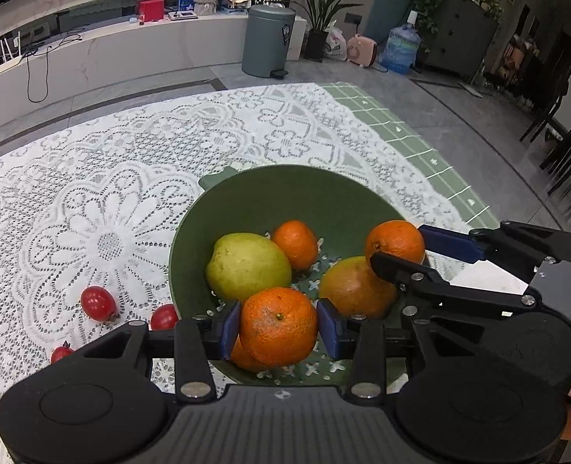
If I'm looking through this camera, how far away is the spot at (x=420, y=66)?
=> About 210.9 centimeters.
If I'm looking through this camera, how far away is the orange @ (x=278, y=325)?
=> About 13.0 centimeters.
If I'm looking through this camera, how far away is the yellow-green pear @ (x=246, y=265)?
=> About 21.3 centimeters.
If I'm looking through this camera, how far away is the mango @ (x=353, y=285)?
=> About 22.1 centimeters.
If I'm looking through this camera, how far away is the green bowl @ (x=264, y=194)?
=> About 25.6 centimeters.
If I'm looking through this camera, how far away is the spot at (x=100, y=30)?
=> About 104.2 centimeters.
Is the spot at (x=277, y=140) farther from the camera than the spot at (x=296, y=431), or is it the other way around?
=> The spot at (x=277, y=140).
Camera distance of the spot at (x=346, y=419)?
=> About 5.1 centimeters.
